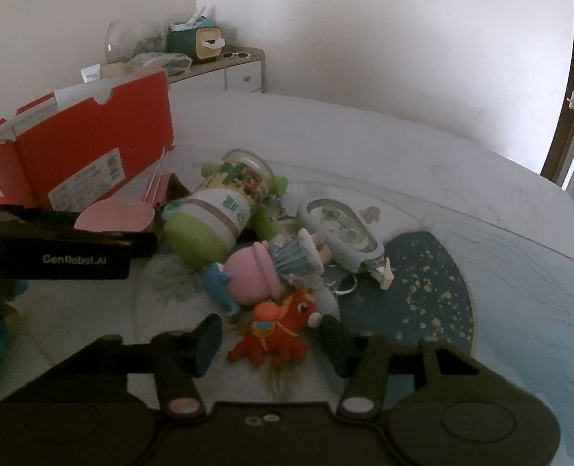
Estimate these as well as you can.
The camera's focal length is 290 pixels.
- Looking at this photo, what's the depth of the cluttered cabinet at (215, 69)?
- 33.5 inches.
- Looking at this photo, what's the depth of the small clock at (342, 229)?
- 8.6 inches.
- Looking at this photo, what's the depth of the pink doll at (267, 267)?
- 6.4 inches.
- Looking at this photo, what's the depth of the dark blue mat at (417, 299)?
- 7.4 inches.
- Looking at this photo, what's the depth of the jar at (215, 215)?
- 7.0 inches.
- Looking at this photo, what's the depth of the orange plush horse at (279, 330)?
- 5.9 inches.
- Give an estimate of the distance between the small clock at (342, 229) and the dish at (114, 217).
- 7.2 inches.
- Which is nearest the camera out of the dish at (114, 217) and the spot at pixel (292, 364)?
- The spot at pixel (292, 364).
